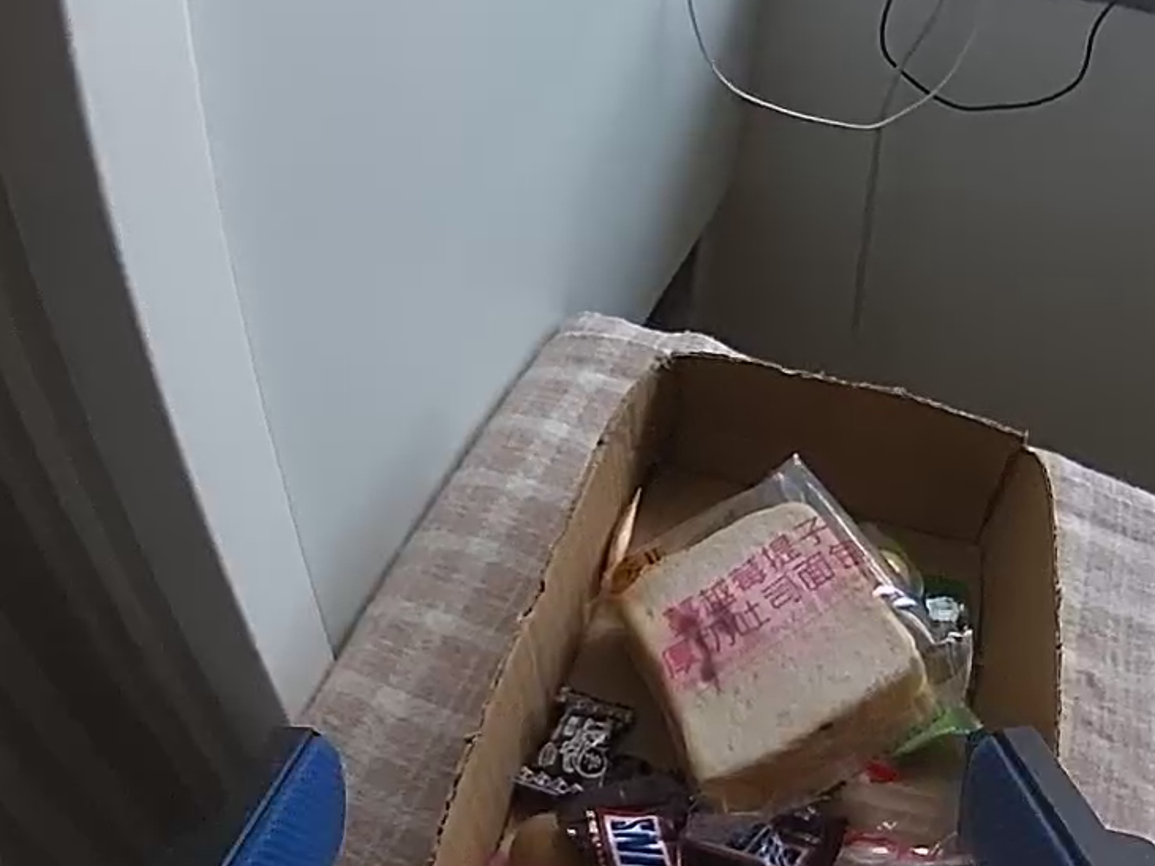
the bagged bread slice at <784, 673> est. width: 0.08 metres.
lens-to-snack box at <959, 489> distance: 0.41 metres.
the bagged bread slice at <784, 673> range from camera: 0.29 metres.
